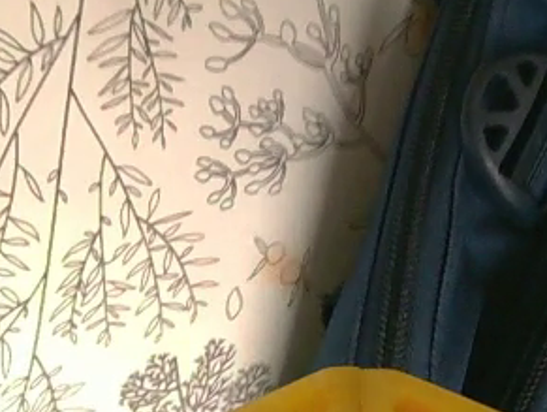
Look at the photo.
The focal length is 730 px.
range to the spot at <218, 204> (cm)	18.3
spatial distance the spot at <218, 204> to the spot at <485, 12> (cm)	7.9
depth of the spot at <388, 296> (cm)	16.4
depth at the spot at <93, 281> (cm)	17.5
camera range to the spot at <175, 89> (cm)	16.6
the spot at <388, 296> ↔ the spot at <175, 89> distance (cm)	6.6
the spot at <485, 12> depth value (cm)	15.8
